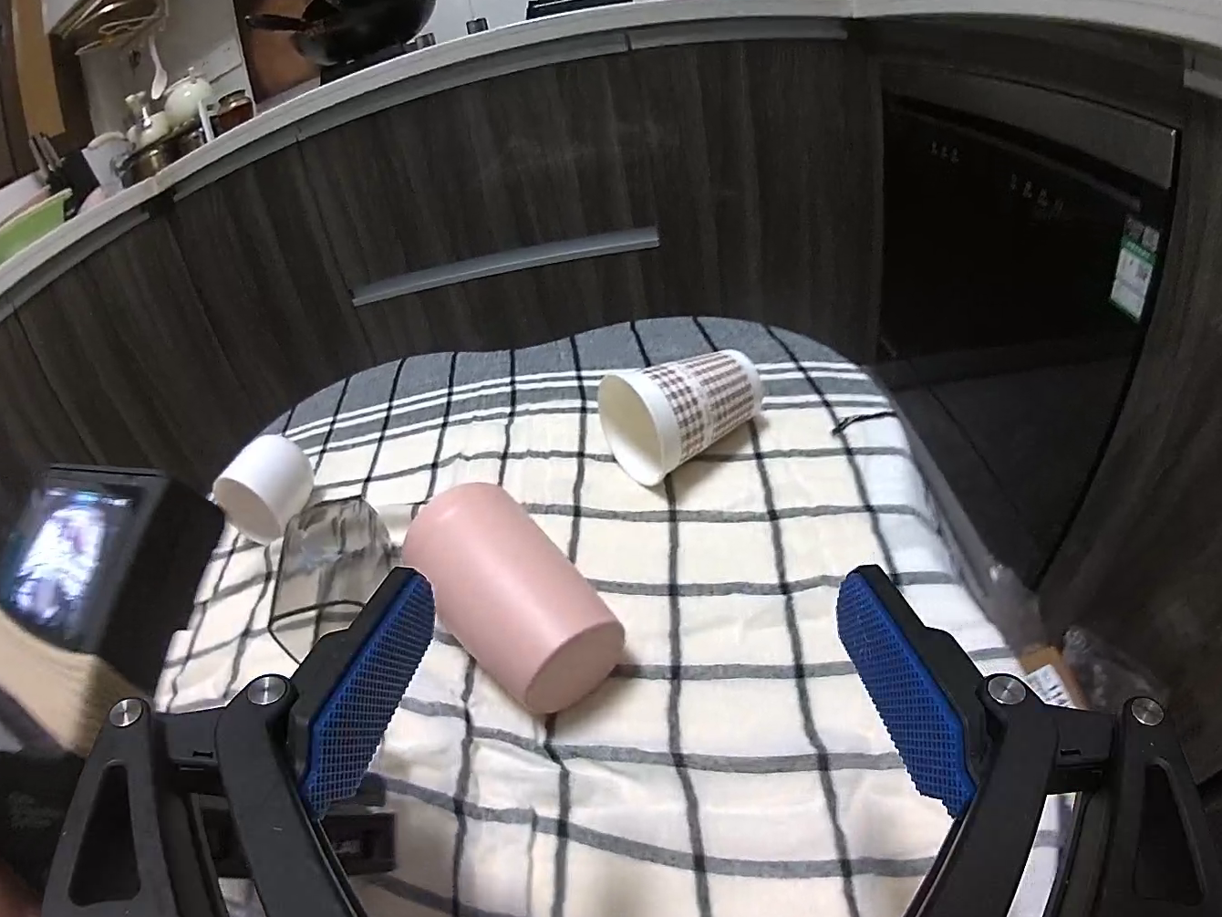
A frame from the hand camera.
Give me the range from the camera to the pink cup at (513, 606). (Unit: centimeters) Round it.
~23 centimeters
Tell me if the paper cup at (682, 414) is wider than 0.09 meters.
Nope
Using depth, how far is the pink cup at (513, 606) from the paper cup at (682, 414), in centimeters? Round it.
~15 centimeters
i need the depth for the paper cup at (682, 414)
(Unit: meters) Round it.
~0.33 meters
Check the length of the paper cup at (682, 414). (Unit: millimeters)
~106 millimeters
